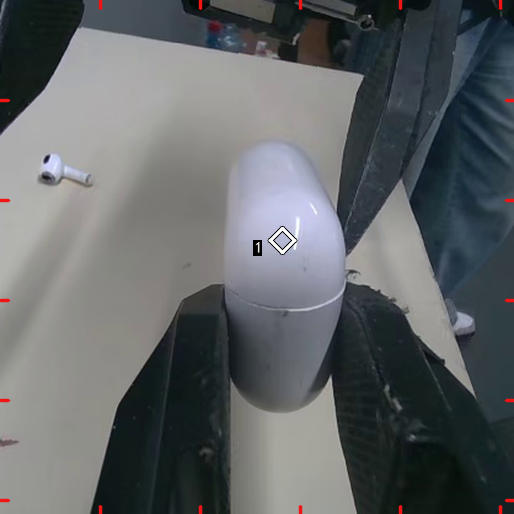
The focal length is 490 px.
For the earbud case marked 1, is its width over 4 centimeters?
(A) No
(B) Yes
(A) No
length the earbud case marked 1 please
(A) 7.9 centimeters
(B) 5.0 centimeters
(B) 5.0 centimeters
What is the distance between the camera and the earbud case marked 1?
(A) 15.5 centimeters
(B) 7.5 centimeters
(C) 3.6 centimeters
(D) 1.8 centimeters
(B) 7.5 centimeters
